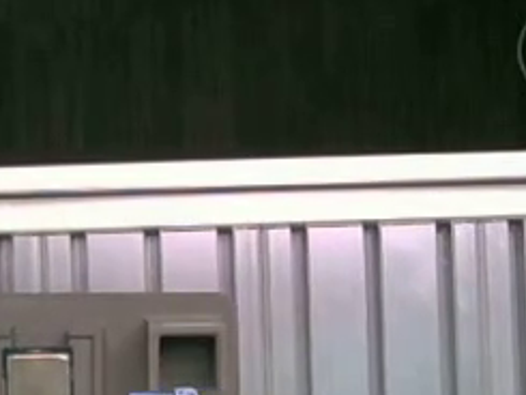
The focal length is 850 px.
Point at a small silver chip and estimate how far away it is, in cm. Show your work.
Pixel: (35, 374)
Edge pixels: (7, 383), (71, 383)
Size in pixels = 71 - 7 = 64 px
Physical size ≈ 3.3 cm
Depth = focal length × physical size / size in pixels = 850 × 3.3 / 64 = 43.8 cm
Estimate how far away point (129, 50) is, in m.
1.275
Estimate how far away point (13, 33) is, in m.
1.274
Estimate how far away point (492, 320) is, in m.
0.461
